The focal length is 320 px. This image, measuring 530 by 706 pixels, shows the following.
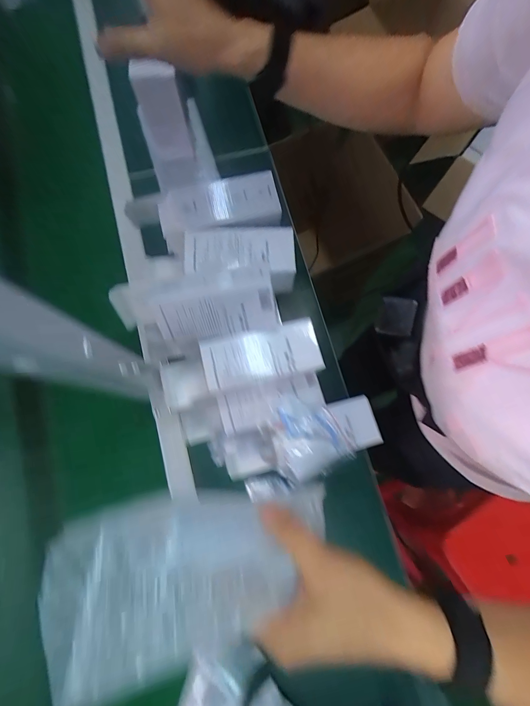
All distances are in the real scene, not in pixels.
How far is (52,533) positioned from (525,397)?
68.1cm

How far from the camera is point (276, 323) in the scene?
447 millimetres

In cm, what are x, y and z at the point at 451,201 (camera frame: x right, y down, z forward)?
(68.3, -55.8, 117.0)

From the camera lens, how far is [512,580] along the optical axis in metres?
0.791

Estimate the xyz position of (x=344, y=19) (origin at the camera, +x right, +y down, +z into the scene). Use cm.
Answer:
(28.7, -120.2, 114.9)

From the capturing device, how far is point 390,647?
0.686ft

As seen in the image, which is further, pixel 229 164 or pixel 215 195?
pixel 229 164

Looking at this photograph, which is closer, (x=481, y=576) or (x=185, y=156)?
(x=185, y=156)

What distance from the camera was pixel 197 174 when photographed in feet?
2.244

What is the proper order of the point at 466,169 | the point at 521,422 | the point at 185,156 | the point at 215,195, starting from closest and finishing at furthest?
the point at 521,422 → the point at 215,195 → the point at 185,156 → the point at 466,169

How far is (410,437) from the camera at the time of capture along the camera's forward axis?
2.152 ft

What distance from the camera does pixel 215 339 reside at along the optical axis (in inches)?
17.46

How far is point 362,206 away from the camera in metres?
0.922

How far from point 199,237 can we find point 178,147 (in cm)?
24.5

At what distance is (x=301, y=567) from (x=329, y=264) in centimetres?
92.9

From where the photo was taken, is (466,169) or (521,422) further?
(466,169)

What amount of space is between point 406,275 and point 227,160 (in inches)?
30.19

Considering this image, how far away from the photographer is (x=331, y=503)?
807 millimetres

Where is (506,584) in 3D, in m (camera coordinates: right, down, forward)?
(0.598, 0.573, 0.790)

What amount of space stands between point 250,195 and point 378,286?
2.672 ft

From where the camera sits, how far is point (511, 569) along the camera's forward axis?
80.1 cm

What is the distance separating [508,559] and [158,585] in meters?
1.024

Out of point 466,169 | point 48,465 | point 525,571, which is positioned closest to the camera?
point 48,465
